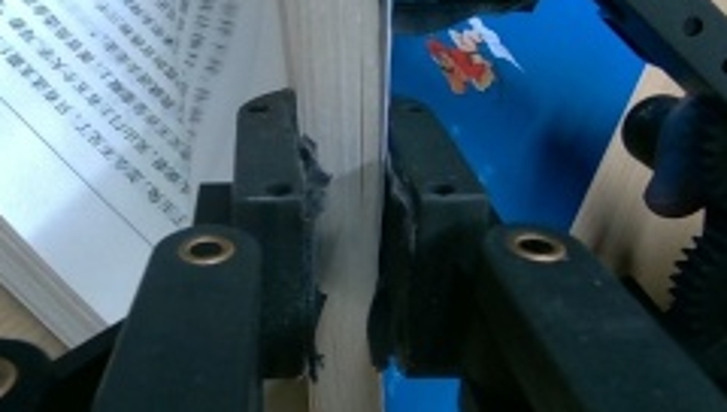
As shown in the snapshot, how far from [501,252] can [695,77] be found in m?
0.078

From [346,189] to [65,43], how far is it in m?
0.084

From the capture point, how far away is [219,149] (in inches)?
5.20

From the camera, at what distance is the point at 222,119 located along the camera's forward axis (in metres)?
0.134

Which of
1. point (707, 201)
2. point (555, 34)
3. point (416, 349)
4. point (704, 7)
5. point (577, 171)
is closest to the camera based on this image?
point (416, 349)

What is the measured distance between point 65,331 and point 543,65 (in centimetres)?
16.2

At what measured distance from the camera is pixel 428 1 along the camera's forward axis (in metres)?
0.127

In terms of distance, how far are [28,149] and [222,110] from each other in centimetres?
4.0

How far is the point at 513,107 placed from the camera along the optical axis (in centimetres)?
19.9

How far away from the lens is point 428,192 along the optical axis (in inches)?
3.28

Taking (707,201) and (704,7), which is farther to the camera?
(707,201)

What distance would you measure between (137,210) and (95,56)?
41 mm

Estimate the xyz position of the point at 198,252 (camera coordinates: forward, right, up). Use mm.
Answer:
(74, -19, -5)

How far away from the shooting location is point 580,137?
21.0 centimetres

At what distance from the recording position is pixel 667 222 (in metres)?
0.271

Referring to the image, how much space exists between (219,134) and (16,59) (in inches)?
1.84

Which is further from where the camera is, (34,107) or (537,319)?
(34,107)

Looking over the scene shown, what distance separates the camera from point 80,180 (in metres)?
0.128

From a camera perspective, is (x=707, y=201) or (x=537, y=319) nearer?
(x=537, y=319)

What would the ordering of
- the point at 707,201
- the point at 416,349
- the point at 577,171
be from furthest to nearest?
the point at 577,171
the point at 707,201
the point at 416,349

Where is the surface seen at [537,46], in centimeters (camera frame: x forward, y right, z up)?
(21.6, 5.5, 5.1)

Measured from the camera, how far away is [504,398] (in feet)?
0.262

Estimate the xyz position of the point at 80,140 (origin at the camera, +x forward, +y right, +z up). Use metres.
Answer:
(0.131, -0.059, 0.014)
